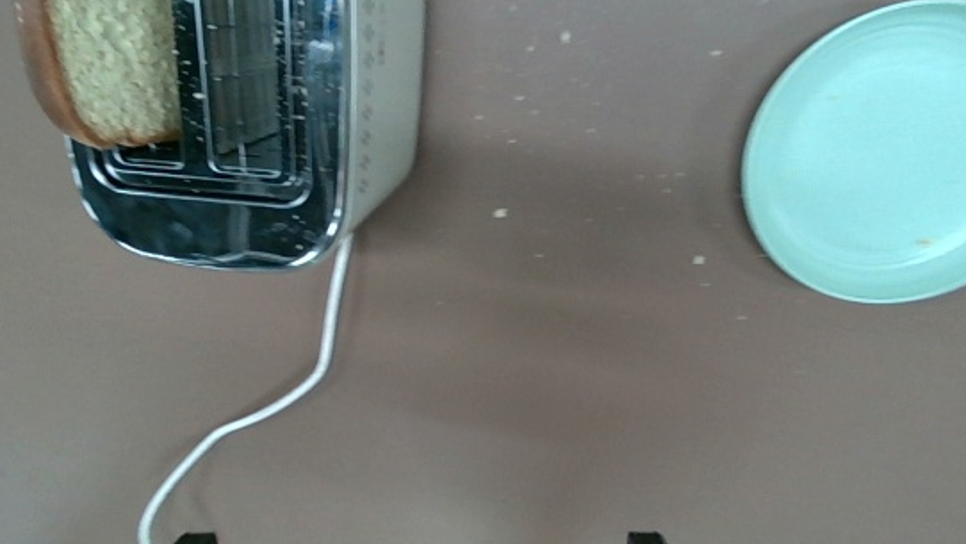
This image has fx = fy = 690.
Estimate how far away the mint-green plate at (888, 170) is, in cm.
46.5
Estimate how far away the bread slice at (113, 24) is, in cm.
32.0
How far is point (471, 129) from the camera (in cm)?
50.3
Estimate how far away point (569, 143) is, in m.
0.497
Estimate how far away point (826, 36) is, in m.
0.430
